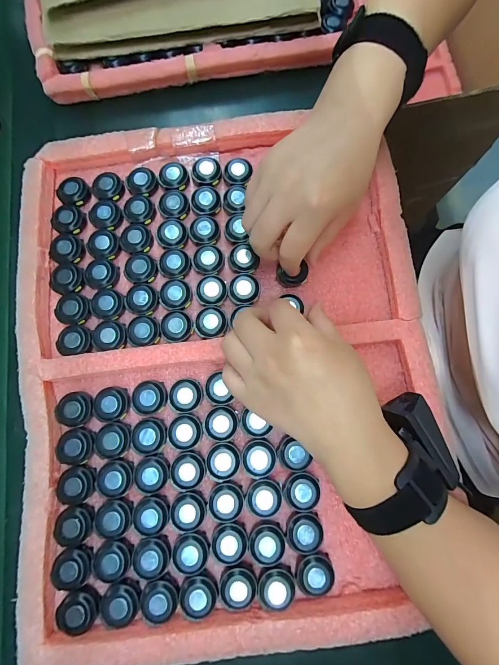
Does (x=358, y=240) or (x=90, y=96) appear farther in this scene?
(x=90, y=96)

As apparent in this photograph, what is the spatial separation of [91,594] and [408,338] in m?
0.338

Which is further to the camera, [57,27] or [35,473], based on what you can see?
[57,27]

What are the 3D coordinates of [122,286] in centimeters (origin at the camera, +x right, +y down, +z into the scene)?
(-12.5, -4.7, 30.6)

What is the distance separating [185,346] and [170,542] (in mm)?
161

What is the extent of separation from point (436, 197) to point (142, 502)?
86.0 centimetres

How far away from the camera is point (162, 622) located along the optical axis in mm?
257

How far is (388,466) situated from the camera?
0.207 metres

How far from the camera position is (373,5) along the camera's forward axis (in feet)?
0.788

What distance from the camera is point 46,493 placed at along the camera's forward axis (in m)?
0.263

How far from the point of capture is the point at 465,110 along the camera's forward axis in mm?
478

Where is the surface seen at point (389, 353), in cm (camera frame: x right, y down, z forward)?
(13.0, 1.8, 29.5)

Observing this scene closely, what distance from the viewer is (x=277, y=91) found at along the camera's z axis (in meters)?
0.368

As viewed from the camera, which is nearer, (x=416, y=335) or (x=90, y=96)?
(x=416, y=335)

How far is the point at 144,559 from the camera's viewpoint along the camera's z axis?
0.258m

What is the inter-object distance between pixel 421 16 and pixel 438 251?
220 mm

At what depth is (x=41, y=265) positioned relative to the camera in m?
0.295

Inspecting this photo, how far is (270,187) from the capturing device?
0.233m

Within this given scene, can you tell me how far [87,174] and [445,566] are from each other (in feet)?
1.491

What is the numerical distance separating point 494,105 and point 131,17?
0.537 metres

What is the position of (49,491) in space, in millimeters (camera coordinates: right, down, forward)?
(-164, 129, 264)
